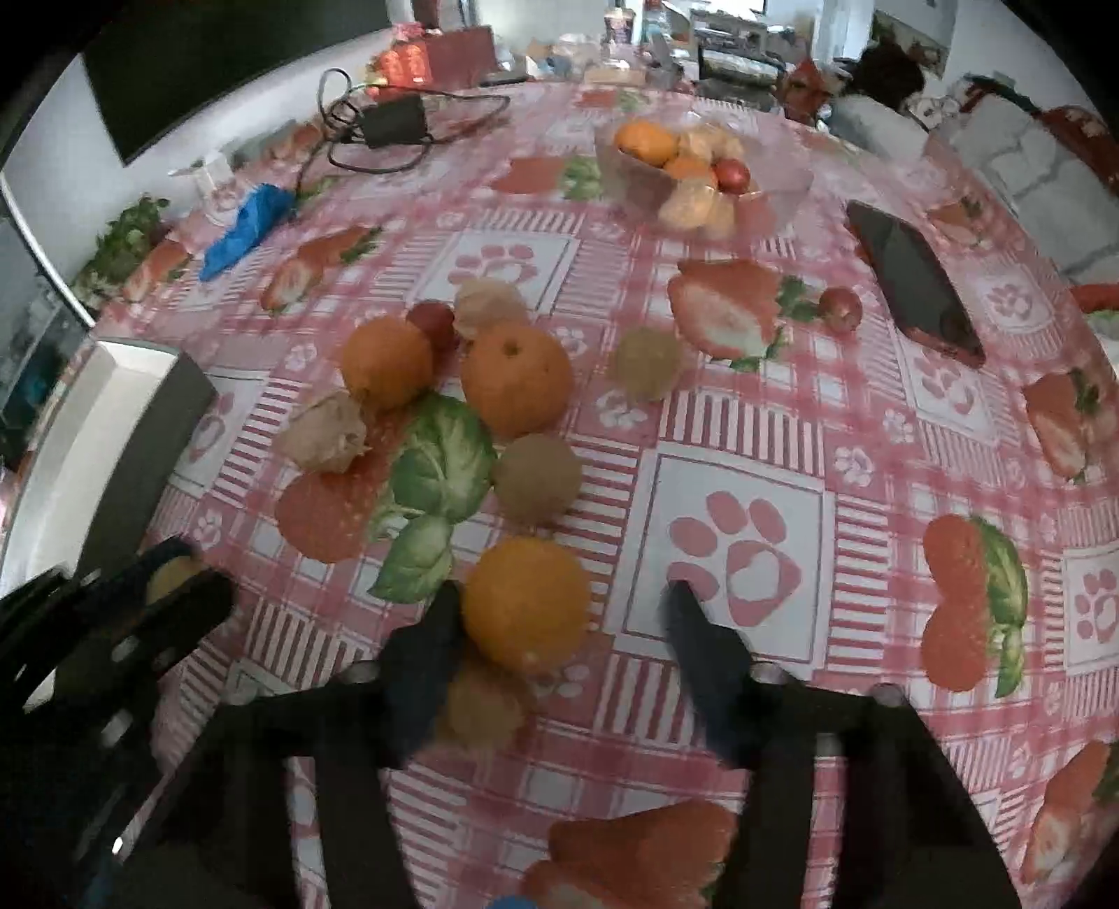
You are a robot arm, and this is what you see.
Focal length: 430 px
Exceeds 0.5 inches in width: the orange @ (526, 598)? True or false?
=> True
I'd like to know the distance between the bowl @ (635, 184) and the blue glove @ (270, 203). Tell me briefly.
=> ~12 inches
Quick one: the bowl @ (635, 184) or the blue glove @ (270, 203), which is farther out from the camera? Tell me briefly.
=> It's the blue glove.
